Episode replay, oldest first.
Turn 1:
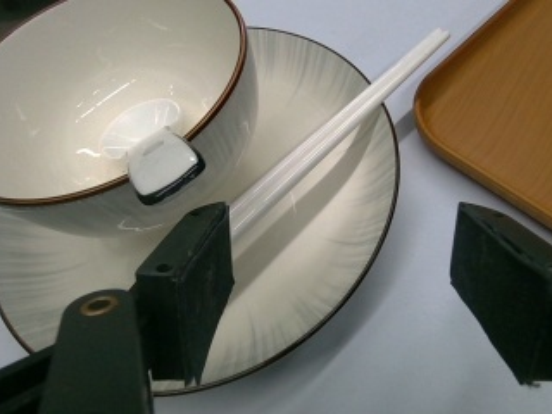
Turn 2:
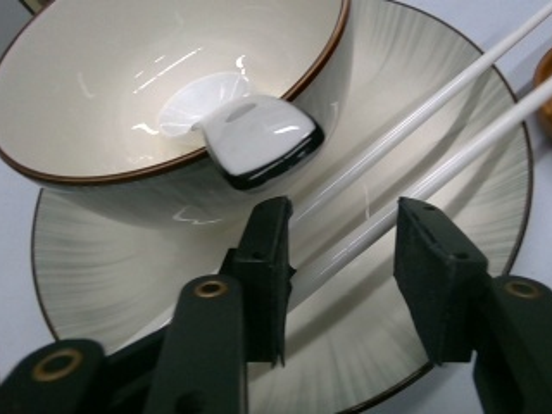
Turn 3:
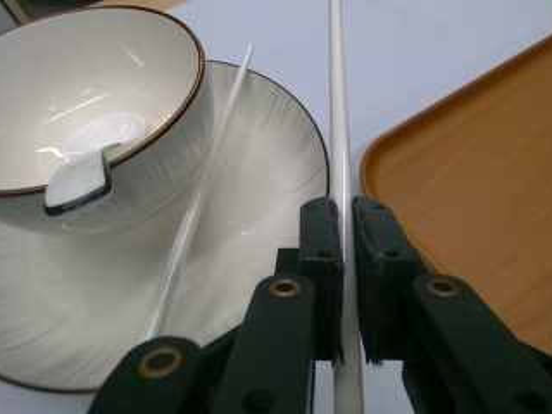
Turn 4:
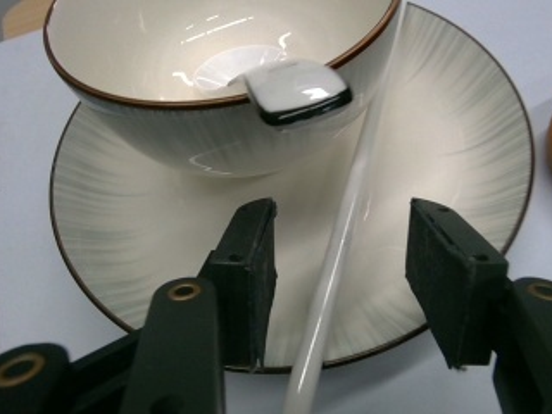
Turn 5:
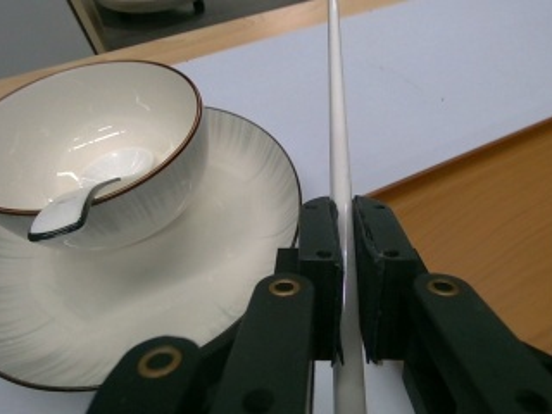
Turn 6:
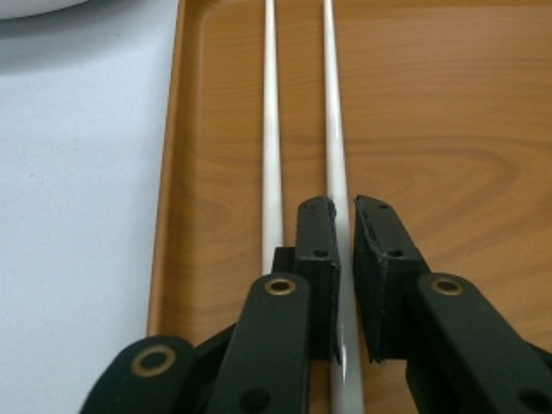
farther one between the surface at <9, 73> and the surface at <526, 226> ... the surface at <9, 73>
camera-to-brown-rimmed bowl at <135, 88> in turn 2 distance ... 14.9 centimetres
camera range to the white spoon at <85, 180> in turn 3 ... 10.3 centimetres
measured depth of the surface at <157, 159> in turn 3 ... 13.8 centimetres
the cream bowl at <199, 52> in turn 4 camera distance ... 15.9 centimetres
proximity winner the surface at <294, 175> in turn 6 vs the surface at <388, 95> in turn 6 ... the surface at <294, 175> in turn 6
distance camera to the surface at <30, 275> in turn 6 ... 11.4 centimetres
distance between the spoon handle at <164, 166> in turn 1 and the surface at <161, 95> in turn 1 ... 10.9 centimetres
